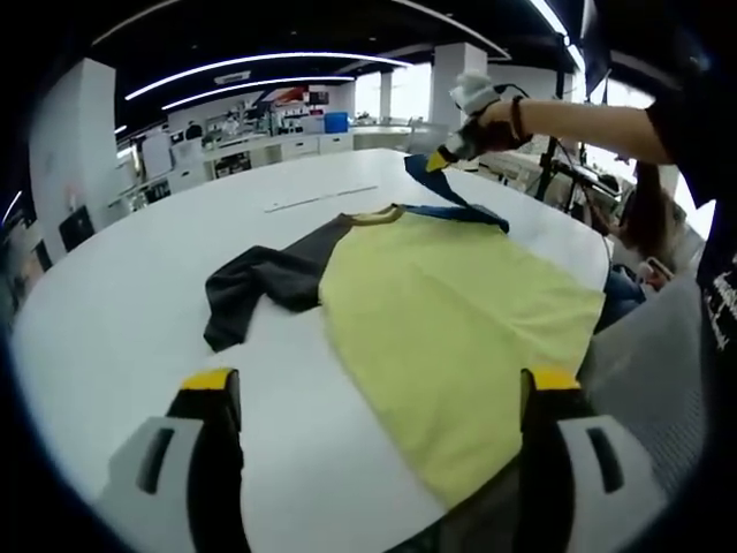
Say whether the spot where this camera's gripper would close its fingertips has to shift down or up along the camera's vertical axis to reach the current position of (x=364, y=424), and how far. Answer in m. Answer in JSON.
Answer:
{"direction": "down", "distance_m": 0.067}

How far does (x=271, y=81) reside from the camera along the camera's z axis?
415.8cm

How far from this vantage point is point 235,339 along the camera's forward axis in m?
0.21

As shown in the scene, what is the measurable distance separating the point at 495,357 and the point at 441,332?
62 millimetres

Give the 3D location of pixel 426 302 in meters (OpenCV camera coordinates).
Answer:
(0.055, 0.034, 0.271)

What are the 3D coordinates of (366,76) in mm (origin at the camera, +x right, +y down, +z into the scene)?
(-312, -5288, 5006)

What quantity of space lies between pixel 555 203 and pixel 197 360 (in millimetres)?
2640

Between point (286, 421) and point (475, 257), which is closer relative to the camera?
point (286, 421)

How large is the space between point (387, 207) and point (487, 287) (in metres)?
0.28

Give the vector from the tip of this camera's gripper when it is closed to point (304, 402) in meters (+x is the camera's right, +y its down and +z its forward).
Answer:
(-0.058, 0.057, 0.049)

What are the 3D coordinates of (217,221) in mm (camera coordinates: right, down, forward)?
(-375, -118, 468)

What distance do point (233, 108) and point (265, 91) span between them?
0.93m

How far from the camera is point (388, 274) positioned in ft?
1.01

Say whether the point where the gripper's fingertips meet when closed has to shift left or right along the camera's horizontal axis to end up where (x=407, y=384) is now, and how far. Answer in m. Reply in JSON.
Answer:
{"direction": "right", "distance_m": 0.027}

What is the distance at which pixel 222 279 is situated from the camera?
0.837 feet

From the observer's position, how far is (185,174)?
1.54 metres

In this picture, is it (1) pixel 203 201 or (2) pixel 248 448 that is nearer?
(2) pixel 248 448

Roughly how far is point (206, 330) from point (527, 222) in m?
0.63

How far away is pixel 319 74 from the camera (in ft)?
15.53

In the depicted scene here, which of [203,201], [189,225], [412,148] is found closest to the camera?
[189,225]

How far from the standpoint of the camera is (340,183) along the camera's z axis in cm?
65.7

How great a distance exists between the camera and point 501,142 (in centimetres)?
29.5

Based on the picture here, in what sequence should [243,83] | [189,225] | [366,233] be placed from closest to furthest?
[366,233]
[189,225]
[243,83]

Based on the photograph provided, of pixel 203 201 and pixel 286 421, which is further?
pixel 203 201

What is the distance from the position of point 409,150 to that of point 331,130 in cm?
97.8

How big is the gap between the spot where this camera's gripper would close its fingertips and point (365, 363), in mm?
89

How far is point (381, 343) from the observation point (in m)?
0.22
